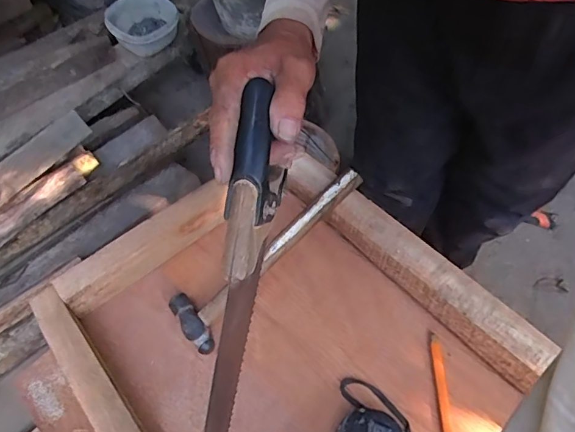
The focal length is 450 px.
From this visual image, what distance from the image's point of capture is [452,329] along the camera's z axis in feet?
1.807

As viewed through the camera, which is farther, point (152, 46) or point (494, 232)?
point (152, 46)

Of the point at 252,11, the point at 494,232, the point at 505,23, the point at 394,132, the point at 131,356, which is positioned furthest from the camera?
the point at 252,11

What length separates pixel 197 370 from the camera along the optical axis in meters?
0.537

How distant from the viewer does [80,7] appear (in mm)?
1412

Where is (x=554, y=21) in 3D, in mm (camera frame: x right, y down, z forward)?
(256, -188, 439)

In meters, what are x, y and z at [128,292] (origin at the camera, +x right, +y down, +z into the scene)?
(-0.205, 0.098, 0.579)

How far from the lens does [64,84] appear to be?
3.488ft

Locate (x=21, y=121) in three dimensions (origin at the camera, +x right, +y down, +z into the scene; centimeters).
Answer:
(-62.0, -22.1, 100.6)

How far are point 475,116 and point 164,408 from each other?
0.514 metres

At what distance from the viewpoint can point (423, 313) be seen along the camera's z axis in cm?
57.7

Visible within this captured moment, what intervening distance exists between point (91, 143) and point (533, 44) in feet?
3.056

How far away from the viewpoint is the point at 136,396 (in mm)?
518

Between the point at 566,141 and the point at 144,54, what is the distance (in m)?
0.936

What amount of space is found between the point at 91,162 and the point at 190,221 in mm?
508

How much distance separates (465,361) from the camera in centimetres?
54.8

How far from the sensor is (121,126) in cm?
112.4

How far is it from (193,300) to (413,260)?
27.3 cm

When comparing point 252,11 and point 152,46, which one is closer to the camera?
point 252,11

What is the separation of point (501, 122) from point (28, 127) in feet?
3.213

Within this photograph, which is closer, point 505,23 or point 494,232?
point 505,23

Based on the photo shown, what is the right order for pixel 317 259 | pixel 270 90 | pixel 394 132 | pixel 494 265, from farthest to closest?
pixel 494 265 > pixel 394 132 > pixel 317 259 > pixel 270 90

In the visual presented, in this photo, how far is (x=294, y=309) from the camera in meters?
0.583
